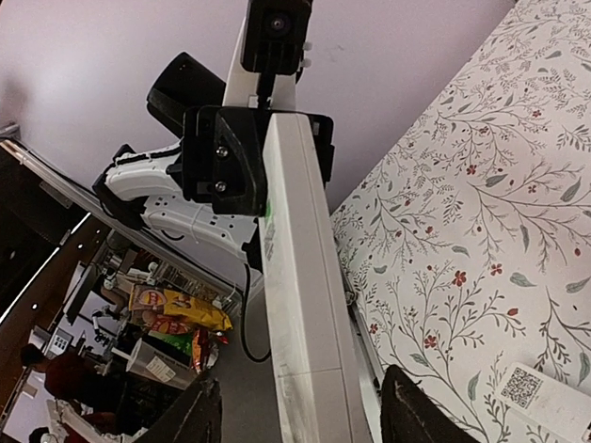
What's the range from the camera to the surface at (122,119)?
Depth: 573 millimetres.
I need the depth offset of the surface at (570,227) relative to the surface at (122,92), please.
About -317 millimetres.
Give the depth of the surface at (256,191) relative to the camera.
About 134 millimetres from the camera.
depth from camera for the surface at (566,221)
Maybe 239 millimetres.
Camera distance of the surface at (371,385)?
I'd say 83 millimetres.
